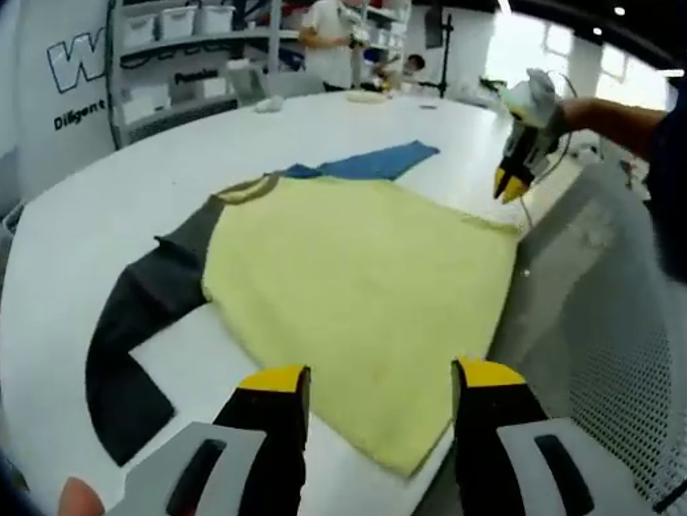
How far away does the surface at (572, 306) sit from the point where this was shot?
About 7.7 in from the camera.

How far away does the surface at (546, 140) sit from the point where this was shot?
About 11.1 in from the camera.

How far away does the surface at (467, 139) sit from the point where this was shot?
About 31.3 in from the camera.

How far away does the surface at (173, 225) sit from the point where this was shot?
About 14.7 in from the camera.

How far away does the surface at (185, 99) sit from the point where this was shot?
About 83.2 in from the camera.

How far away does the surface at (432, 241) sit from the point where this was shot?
About 14.0 in from the camera.

